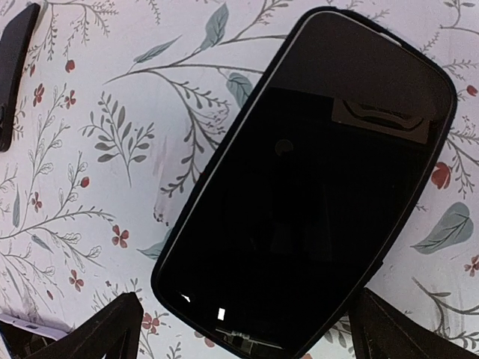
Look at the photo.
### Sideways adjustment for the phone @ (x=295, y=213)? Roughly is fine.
Centering the tool tip on the phone calls for a sideways translation of 18 mm right.

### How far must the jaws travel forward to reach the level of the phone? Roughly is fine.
Moving straight along its axis, the tool tip reaches the level of the phone after 14 mm.

